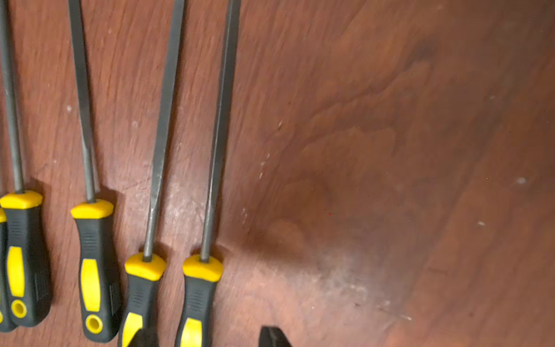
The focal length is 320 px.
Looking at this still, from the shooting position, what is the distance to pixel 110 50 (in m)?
0.119

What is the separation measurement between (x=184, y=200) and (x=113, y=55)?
0.063 meters

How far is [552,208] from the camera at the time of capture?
133 mm

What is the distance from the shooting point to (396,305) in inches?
5.54

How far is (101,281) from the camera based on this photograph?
0.127 metres

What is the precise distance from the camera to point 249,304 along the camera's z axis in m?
0.141

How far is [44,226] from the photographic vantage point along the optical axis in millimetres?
135

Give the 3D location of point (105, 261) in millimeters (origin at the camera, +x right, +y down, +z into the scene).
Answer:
(-76, 36, 128)

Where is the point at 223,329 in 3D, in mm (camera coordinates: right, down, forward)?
(-26, 67, 144)

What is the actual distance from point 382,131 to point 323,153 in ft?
0.072

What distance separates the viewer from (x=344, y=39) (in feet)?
0.395

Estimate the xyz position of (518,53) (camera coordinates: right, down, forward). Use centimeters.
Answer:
(7.7, -3.7, 12.2)

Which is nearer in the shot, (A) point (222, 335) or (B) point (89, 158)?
(B) point (89, 158)

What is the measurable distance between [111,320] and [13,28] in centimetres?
12.8

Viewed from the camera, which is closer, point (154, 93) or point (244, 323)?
point (154, 93)

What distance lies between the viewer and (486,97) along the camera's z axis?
0.411ft

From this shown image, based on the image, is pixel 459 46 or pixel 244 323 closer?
pixel 459 46

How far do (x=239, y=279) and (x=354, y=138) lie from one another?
0.238 feet

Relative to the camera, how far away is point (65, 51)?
0.119 metres

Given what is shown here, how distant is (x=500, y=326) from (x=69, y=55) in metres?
0.200

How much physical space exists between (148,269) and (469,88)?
13.7cm
